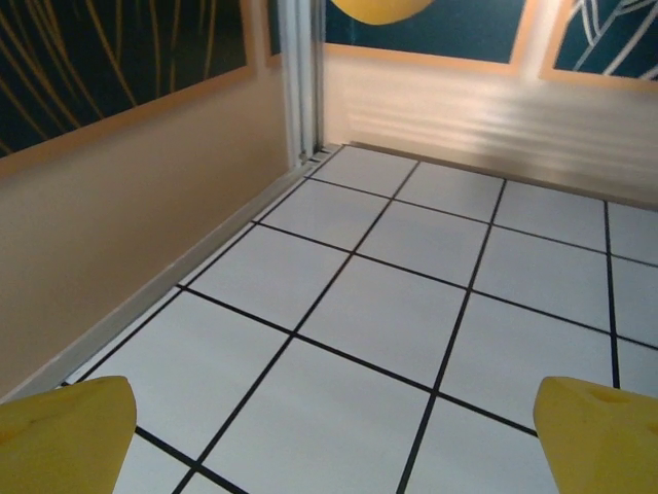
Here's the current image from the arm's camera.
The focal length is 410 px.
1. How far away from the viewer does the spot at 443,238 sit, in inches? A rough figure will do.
It's 15 in away.
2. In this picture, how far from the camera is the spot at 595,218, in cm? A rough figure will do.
That's 39 cm.
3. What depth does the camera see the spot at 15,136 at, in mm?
It's 252 mm away.
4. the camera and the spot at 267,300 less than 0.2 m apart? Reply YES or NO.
NO.
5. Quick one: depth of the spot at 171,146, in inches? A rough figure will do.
Roughly 14 in from the viewpoint.
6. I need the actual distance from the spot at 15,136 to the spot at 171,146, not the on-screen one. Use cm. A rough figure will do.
Straight line: 13 cm.
